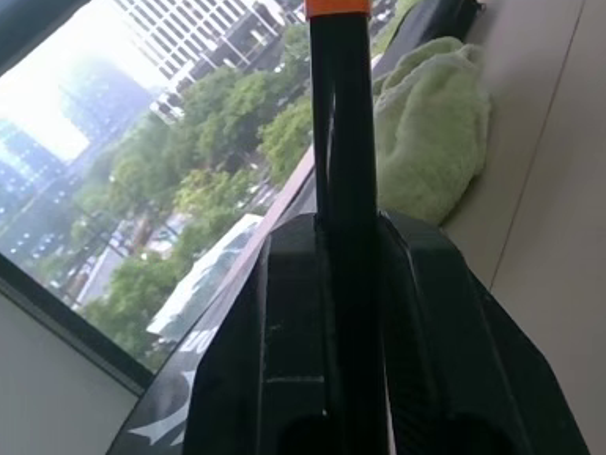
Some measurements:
Can you tell how far the spot at pixel x=343, y=104 is from the camera?
The range from the camera to the spot at pixel x=343, y=104 is 9.1 centimetres.

Find out if the spot at pixel x=326, y=76 is farther than 3.8 centimetres from the camera
Reply YES or NO.
YES.

What's the distance from my viewpoint to the spot at pixel x=507, y=115?
The depth at the spot at pixel x=507, y=115 is 49.4 centimetres.

Is the spot at pixel x=421, y=117 nearer the camera than the spot at pixel x=493, y=329, or is it the reverse?
Between the spot at pixel x=421, y=117 and the spot at pixel x=493, y=329, the one closer to the camera is the spot at pixel x=493, y=329.

What's the distance to the spot at pixel x=554, y=413 from the camera position?
The spot at pixel x=554, y=413 has a depth from the camera of 6.6 centimetres.

Range to the spot at pixel x=430, y=307?
The distance between the lens and the spot at pixel x=430, y=307 is 7.0 centimetres.

Now find how far the spot at pixel x=326, y=76 is from the spot at pixel x=507, y=115.
Between the spot at pixel x=507, y=115 and the spot at pixel x=326, y=76, the distance is 43.7 centimetres.

